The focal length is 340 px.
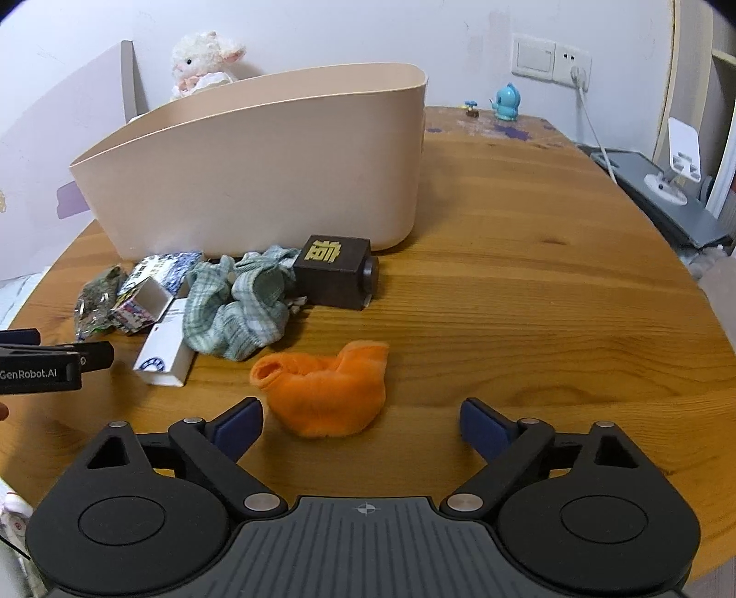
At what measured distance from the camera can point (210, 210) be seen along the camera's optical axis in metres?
0.221

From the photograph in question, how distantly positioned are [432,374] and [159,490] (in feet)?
0.473

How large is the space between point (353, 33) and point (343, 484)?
26.99 inches

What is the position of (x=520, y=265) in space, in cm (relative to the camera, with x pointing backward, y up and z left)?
(-23.1, 4.3, -11.2)

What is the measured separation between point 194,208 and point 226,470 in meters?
0.215

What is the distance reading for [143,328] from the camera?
21.2 centimetres

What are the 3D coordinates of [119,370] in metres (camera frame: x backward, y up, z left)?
(-0.189, -0.032, 0.169)

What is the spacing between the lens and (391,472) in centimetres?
14.3

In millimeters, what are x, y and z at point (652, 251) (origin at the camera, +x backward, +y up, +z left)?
(-241, 69, -273)

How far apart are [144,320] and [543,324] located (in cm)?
25.4

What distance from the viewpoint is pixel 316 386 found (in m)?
0.144

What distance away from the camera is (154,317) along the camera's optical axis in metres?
0.191

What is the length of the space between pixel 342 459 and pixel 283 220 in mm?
161

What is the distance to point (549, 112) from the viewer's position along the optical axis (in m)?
0.531

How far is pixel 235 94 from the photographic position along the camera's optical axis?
0.319 m

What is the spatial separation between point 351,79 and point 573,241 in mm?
275

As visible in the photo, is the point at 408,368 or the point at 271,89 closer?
the point at 408,368

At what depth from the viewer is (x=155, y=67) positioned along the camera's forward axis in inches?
19.10

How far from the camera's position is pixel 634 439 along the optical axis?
0.444 ft

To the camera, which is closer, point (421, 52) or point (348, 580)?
point (348, 580)

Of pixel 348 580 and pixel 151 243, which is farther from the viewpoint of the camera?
pixel 151 243

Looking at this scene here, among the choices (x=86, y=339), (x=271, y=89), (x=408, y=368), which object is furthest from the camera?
(x=271, y=89)

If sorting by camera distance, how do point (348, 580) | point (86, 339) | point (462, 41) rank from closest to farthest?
point (348, 580)
point (86, 339)
point (462, 41)
